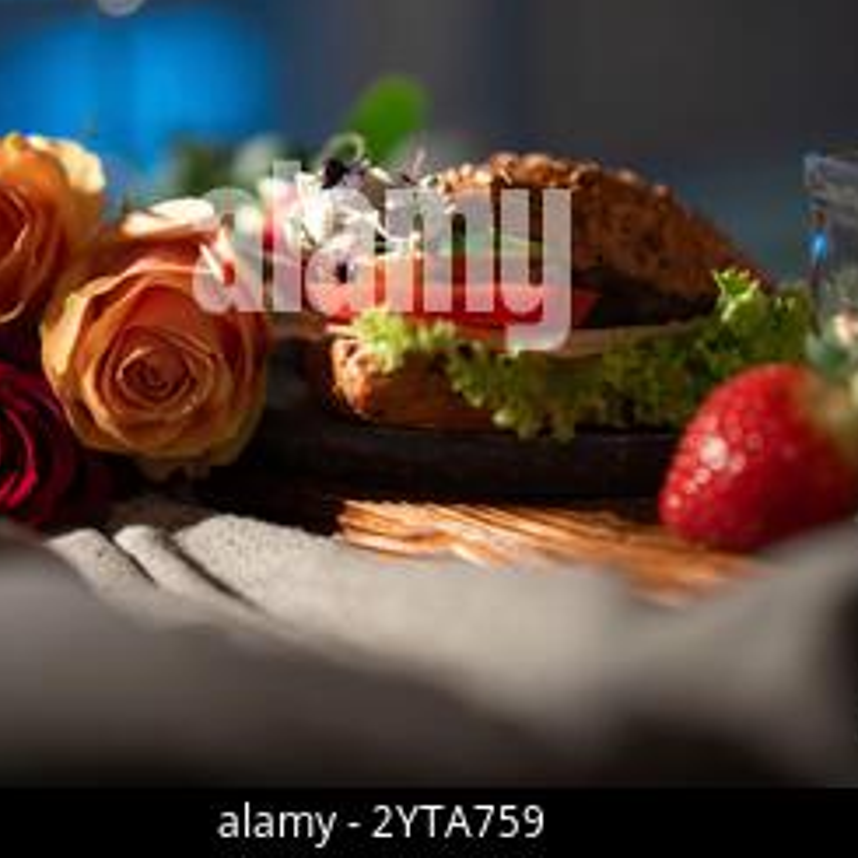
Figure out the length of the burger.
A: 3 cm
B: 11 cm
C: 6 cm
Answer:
B
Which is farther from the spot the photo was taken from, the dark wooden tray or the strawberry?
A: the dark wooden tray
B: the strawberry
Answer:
A
